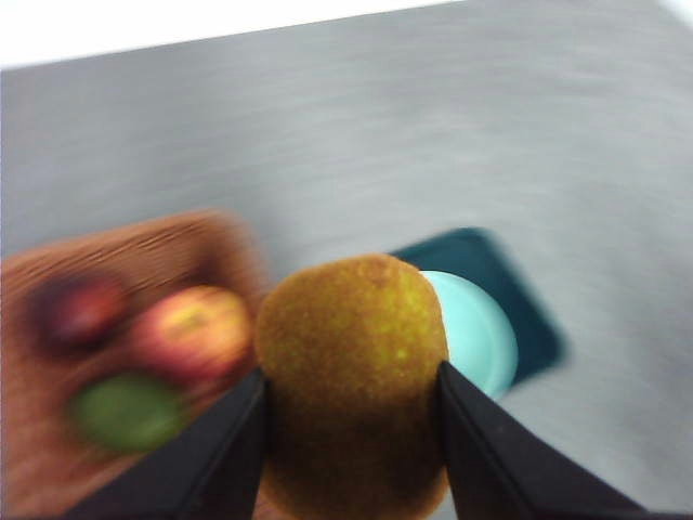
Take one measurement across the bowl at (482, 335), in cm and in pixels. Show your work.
Physical span ≈ 12.2 cm
Opposite edges: (458, 276), (498, 397)
Span in pixels = √((498 - 458)² + (397 - 276)²) = 127 px
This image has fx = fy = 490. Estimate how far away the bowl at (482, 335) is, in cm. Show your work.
Distance = focal length × physical span / span in pixels = 490 × 12.2 / 127 = 47.1 cm
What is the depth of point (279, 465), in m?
0.11
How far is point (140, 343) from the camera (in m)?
0.35
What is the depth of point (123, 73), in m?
0.56
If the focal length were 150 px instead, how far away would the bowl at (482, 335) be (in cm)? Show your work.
Distance = focal length × physical span / span in pixels = 150 × 12.2 / 127 = 14.4 cm
